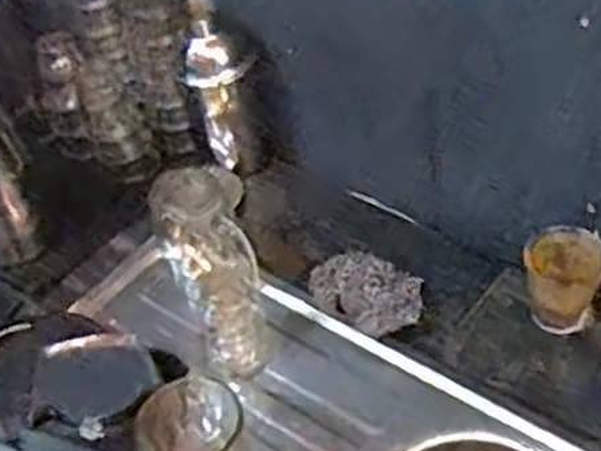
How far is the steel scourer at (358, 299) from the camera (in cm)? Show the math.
Edges: (312, 268), (418, 323)
Actual size ≈ 10.9 cm
Size in pixels = √((418 - 312)² + (323 - 268)²) = 119 px
Focal length ≈ 890 px
Distance = focal length × actual size / size in pixels = 890 × 10.9 / 119 = 81.5 cm
